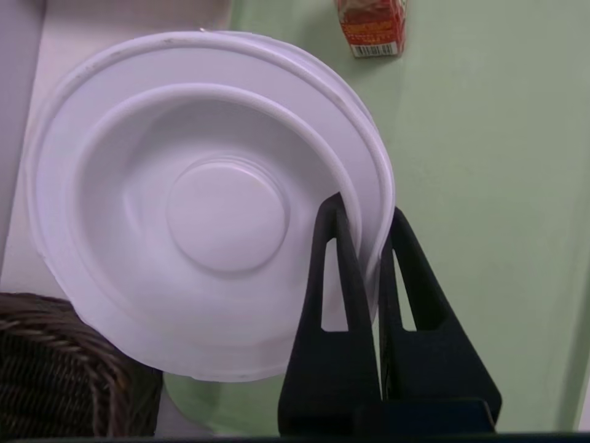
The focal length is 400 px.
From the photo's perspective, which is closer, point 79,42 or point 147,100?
point 147,100

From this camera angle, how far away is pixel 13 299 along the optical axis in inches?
8.53

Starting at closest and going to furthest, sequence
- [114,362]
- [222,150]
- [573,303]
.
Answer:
[222,150], [114,362], [573,303]

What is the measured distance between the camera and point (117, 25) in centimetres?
32.2

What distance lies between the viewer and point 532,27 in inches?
9.19

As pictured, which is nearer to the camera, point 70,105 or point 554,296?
point 70,105

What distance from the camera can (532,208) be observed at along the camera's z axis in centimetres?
23.3

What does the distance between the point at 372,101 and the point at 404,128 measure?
0.03 metres

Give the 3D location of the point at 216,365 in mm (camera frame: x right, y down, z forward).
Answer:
(-33, 62, 173)

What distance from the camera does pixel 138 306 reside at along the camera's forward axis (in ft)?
0.58

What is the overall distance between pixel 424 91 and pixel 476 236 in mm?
100

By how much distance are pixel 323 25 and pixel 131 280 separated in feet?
0.68

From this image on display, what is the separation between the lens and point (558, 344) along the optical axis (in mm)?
228

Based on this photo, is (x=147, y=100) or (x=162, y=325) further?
(x=162, y=325)

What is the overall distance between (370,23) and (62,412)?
0.33m

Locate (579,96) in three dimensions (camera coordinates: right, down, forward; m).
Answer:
(0.174, -0.076, 0.225)

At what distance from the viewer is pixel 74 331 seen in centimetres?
20.4

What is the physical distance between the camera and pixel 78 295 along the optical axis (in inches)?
6.77

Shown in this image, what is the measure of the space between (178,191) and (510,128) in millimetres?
200

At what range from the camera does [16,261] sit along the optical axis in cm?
35.2

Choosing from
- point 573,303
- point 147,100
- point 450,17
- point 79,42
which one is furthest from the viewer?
point 79,42

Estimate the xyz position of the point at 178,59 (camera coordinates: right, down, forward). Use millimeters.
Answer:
(-39, -55, 138)

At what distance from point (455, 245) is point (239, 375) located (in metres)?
0.15
